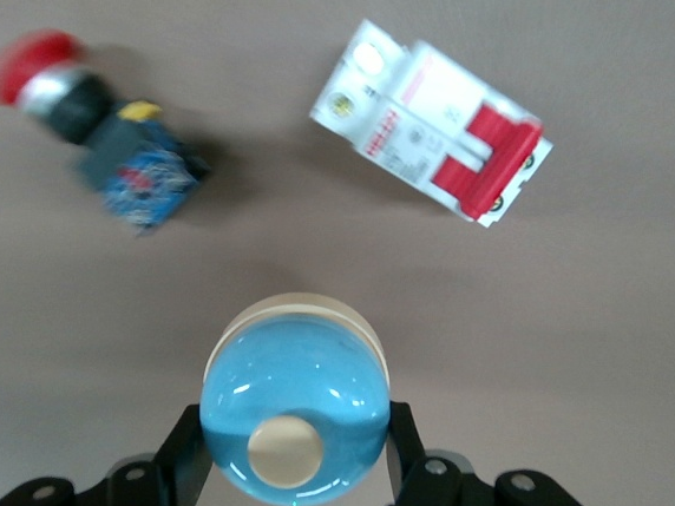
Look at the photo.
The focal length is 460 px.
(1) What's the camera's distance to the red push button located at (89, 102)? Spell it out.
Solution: seventeen centimetres
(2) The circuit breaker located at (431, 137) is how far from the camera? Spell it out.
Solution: fourteen centimetres
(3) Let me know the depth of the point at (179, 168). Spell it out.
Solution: eighteen centimetres
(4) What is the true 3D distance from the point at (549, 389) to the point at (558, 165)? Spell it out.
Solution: twelve centimetres
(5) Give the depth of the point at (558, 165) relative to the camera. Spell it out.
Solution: twenty centimetres
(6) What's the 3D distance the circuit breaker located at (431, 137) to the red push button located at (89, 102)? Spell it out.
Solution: thirteen centimetres
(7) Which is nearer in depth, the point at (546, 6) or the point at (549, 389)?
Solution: the point at (546, 6)
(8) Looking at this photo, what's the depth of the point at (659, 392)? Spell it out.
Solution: twenty-four centimetres
